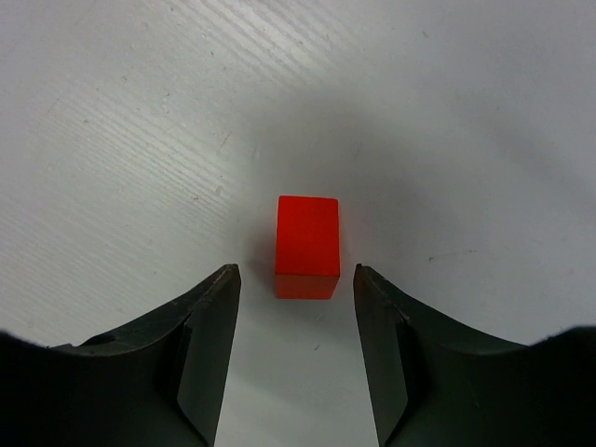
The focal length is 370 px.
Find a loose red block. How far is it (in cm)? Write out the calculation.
Position in the image: (307, 244)
Edges: (276, 247), (340, 247)
Size in the image = 340 - 276 = 64 px
Physical size ≈ 2.4 cm
Depth = focal length × physical size / size in the image = 370 × 2.4 / 64 = 13.9 cm
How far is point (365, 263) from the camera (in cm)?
16.2
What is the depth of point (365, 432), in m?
0.192
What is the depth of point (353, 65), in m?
0.137
